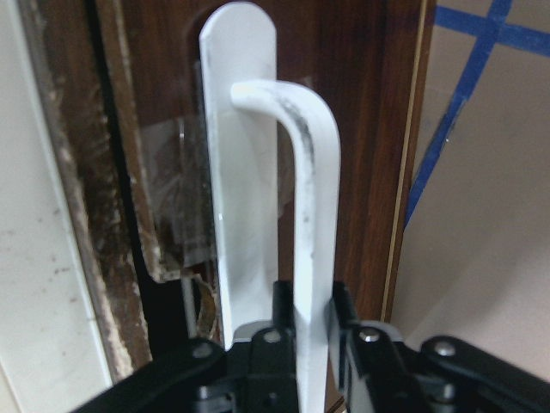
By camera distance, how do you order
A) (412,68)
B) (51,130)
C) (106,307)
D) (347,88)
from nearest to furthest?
(51,130) → (106,307) → (347,88) → (412,68)

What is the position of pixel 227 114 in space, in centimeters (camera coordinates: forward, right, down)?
(12.7, -1.7, -2.9)

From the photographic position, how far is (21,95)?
94 millimetres

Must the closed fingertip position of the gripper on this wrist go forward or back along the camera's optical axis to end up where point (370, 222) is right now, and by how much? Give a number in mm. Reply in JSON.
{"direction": "forward", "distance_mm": 85}

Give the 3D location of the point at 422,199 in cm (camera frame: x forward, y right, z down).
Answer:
(26.6, 9.3, -0.4)

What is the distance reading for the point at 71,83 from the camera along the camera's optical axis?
0.317 feet

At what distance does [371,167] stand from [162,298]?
13.5cm

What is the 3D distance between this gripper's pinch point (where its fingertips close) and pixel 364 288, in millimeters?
117

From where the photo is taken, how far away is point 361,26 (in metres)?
0.178

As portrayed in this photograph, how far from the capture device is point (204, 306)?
15.3 cm

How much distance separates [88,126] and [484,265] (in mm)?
238

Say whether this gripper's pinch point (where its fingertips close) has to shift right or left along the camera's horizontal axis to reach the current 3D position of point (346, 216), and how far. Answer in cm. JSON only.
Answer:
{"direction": "right", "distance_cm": 2.4}

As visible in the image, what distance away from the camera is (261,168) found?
0.475 ft

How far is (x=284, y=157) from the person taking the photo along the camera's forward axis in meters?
0.152

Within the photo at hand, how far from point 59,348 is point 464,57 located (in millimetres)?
231

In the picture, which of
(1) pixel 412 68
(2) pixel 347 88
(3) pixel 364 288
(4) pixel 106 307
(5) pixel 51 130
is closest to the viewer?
(5) pixel 51 130

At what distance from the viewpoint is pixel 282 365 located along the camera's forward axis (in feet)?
0.309

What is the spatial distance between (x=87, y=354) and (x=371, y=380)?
9.4 cm

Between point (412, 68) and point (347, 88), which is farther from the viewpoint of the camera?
point (412, 68)

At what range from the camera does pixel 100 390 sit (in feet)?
0.450

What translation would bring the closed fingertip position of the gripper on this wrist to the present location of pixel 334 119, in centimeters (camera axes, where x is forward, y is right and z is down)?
(2.6, 1.3, -7.8)

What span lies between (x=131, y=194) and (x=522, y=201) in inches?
8.19

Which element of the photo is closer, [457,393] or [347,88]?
[457,393]

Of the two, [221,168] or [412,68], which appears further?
[412,68]

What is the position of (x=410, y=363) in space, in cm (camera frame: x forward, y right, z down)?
(10.3, 3.3, 4.0)

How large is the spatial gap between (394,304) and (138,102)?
0.854 ft

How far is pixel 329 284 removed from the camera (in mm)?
136
